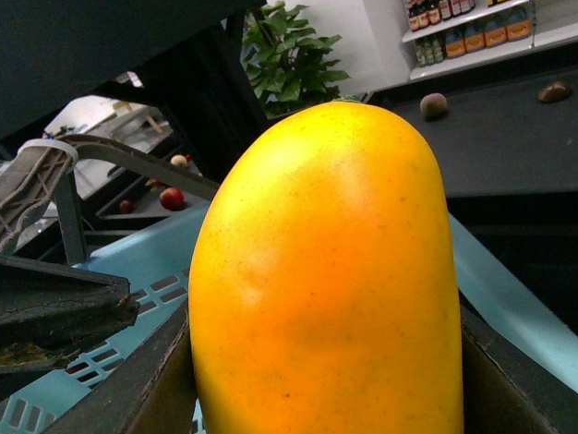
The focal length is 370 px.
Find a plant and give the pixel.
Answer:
(291, 52)

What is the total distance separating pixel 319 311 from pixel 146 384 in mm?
33

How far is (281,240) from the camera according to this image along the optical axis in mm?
66

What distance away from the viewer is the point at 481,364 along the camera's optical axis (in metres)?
0.073

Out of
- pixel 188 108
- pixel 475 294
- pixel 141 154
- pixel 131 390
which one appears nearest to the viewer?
pixel 131 390

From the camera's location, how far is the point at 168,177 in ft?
0.853

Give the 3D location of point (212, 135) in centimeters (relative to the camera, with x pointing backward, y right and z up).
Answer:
(-88.7, -18.3, 19.6)

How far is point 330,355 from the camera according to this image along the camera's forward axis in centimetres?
6.3

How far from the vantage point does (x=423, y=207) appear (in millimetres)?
69

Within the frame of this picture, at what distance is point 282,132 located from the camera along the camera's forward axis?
0.078m

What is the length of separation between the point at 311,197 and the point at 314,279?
1.5 cm

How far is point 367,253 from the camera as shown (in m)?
0.064

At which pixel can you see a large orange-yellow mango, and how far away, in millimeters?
(327,283), 63 millimeters

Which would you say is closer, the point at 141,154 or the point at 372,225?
the point at 372,225

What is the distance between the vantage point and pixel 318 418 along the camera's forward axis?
2.44 inches

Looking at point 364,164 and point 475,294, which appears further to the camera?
point 475,294

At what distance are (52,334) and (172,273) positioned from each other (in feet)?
0.674

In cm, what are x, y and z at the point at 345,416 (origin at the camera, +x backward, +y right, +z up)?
(-6.2, 1.0, -3.4)

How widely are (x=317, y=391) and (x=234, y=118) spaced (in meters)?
0.816
